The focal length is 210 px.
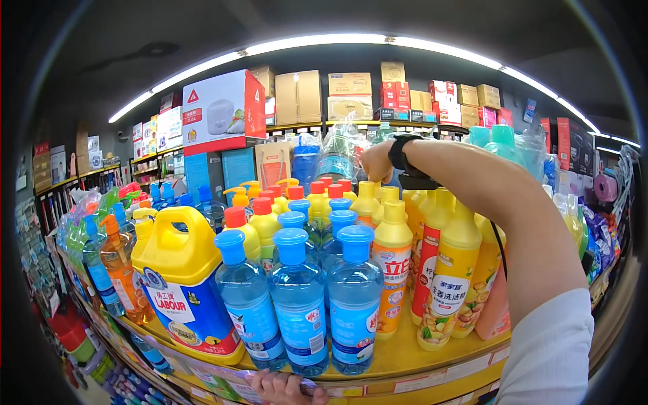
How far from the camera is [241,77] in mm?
536

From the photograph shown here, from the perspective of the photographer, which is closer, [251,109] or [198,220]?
[198,220]

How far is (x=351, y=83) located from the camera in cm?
192.4

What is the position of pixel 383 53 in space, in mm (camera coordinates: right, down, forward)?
(557, -1654, 1681)

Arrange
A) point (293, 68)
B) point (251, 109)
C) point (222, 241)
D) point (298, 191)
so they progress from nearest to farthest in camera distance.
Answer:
point (222, 241)
point (298, 191)
point (251, 109)
point (293, 68)

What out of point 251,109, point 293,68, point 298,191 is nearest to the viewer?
point 298,191

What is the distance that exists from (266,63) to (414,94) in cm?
174.5

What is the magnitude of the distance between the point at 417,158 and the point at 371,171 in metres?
0.122

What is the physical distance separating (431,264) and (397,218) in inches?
4.05

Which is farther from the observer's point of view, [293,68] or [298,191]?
[293,68]

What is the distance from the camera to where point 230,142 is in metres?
0.587

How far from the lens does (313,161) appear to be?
2.145 ft

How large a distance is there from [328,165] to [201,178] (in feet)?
1.378

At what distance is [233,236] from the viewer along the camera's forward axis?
20.1 centimetres

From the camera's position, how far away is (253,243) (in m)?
0.259

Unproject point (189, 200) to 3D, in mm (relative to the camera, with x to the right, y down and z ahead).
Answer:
(-309, -18, 379)

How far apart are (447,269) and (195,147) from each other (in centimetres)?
78.7

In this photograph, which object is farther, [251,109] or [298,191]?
[251,109]

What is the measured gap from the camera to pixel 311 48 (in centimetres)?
154.0

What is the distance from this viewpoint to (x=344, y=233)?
0.201m

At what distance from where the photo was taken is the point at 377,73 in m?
1.939

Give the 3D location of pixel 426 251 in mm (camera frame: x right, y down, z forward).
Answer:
(147, 65, 287)

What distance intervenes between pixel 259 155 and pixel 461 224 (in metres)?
0.632
